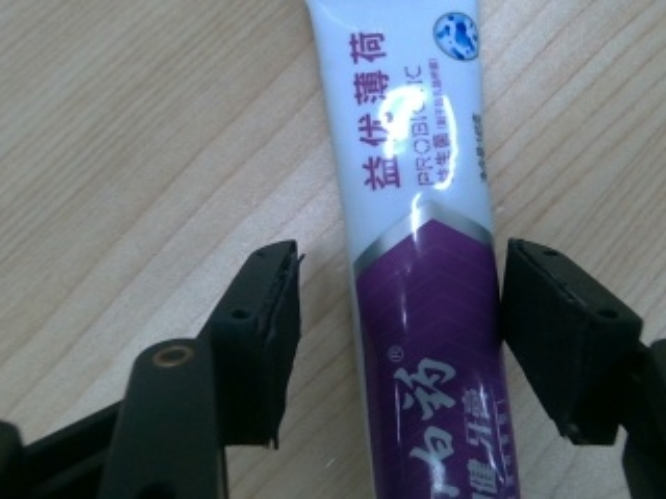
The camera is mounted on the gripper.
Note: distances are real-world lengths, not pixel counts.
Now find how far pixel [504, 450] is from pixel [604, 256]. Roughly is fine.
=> About 6 cm
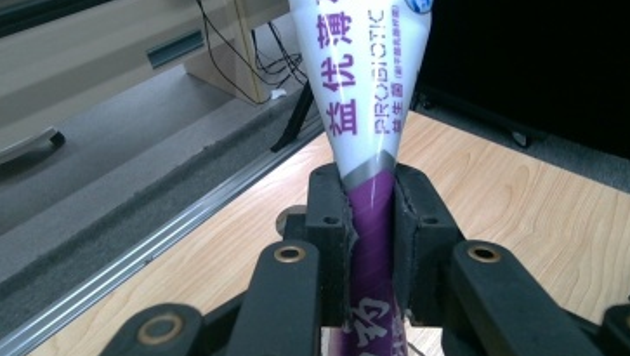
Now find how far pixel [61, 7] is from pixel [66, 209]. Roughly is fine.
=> About 78 cm
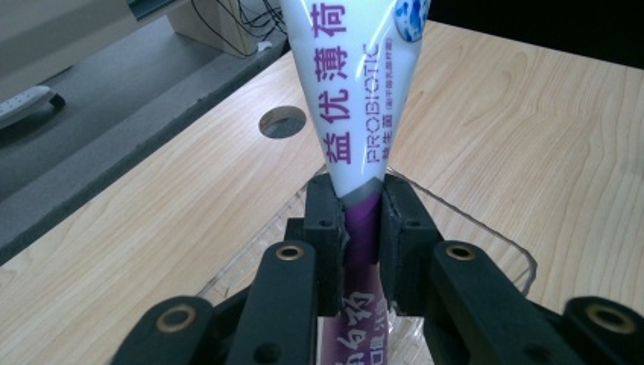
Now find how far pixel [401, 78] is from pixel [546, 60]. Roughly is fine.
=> About 36 cm
